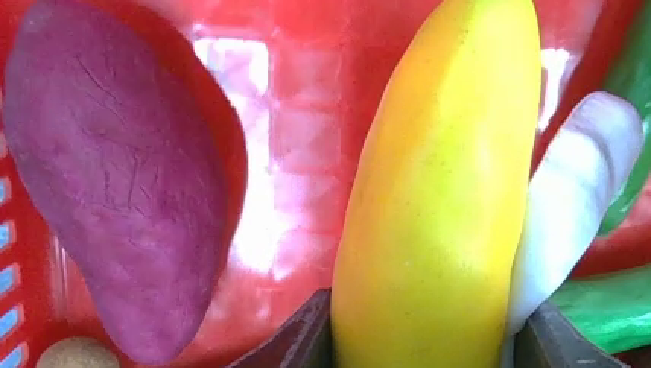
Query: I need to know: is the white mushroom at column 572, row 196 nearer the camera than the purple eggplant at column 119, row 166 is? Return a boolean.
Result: true
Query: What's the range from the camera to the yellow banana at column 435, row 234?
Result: Its depth is about 112 millimetres.
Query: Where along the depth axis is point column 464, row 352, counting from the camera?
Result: Depth: 114 millimetres.
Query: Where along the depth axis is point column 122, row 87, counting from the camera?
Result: Looks like 197 millimetres.
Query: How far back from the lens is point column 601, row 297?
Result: Roughly 212 millimetres.
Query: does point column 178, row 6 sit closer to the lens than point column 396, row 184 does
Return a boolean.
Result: false
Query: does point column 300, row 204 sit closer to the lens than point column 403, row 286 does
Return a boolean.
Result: false
